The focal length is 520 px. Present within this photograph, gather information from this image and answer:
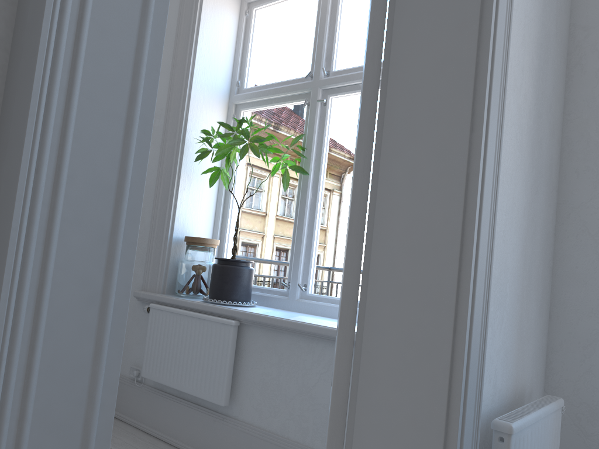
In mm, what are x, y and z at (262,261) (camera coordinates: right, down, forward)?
(-209, 185, 2966)

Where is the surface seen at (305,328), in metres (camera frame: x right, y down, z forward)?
(0.02, 0.42, 2.19)

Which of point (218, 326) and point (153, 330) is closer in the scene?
point (218, 326)

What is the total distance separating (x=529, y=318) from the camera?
1.49 m

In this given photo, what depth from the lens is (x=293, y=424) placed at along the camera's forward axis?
2235 mm

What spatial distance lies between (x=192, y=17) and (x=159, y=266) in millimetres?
1476

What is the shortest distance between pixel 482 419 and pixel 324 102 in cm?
195

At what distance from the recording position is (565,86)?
172 centimetres

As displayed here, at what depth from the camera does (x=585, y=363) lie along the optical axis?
1.58m

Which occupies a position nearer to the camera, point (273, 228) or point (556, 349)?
point (556, 349)

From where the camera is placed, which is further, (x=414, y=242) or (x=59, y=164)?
(x=414, y=242)

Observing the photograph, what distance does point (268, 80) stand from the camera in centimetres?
313

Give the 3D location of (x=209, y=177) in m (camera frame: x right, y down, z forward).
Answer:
(-0.51, -0.29, 2.96)

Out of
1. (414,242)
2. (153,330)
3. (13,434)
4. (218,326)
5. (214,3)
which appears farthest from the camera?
(214,3)

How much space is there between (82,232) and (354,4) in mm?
2721

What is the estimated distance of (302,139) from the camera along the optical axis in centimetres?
290

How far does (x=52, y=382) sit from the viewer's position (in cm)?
38

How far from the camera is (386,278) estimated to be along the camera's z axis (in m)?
1.12

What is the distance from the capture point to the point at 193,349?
102 inches

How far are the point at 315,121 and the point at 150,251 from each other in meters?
1.21

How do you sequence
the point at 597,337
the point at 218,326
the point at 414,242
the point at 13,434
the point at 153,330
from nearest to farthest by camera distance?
the point at 13,434, the point at 414,242, the point at 597,337, the point at 218,326, the point at 153,330

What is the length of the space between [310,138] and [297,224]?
0.47 metres

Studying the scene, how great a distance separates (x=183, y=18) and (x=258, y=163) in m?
0.99
